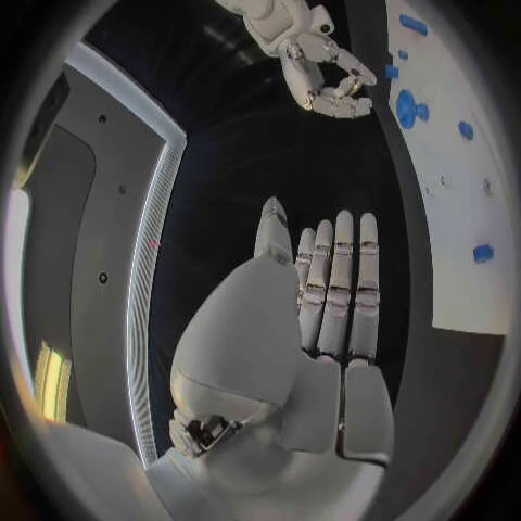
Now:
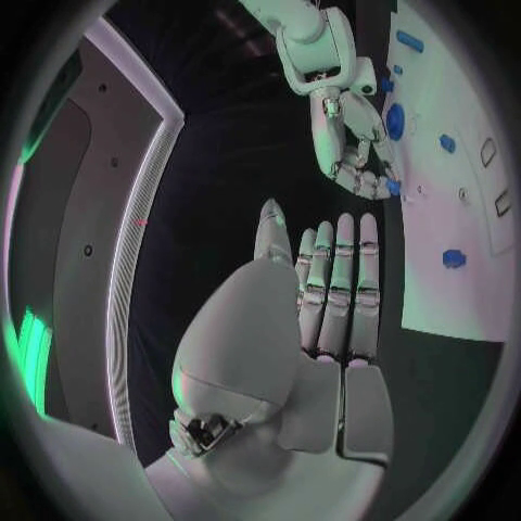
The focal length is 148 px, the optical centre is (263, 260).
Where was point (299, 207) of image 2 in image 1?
[311, 211]
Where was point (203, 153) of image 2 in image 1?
[209, 169]
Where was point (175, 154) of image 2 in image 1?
[181, 174]
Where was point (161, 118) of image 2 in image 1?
[163, 141]
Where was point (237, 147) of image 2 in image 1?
[242, 158]
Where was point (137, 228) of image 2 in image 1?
[150, 251]
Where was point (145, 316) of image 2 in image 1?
[165, 337]
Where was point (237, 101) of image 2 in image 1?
[236, 113]
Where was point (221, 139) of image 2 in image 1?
[226, 153]
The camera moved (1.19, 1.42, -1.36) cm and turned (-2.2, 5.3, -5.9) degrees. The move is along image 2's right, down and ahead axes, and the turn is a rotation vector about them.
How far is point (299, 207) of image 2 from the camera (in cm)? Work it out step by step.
Same point in image 1: (311, 211)
Lens distortion: too large to triangulate
Depth by eye ≈ 65.6 cm
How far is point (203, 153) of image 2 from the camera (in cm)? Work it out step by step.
Same point in image 1: (209, 169)
Lens distortion: too large to triangulate
Depth by eye ≈ 99.0 cm
